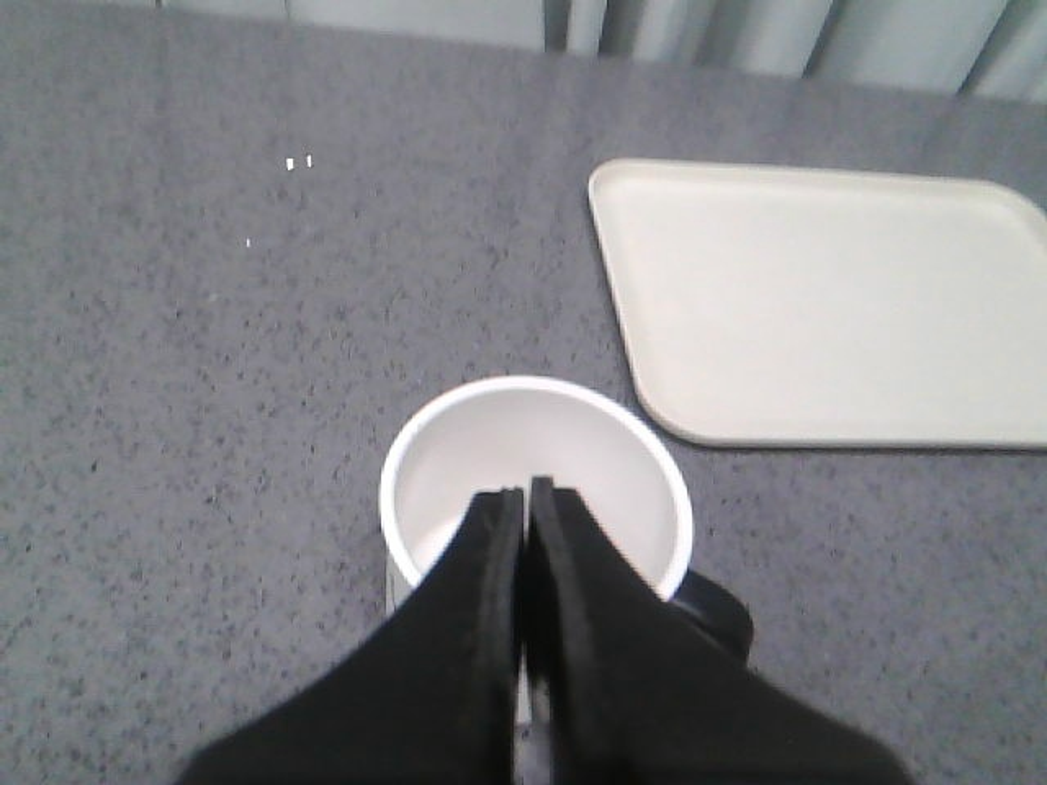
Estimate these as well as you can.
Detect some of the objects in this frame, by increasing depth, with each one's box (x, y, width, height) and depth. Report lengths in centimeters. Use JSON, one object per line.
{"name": "white bowl", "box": [380, 376, 314, 232], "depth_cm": 28.1}
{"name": "white tray", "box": [589, 160, 458, 286], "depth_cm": 43.8}

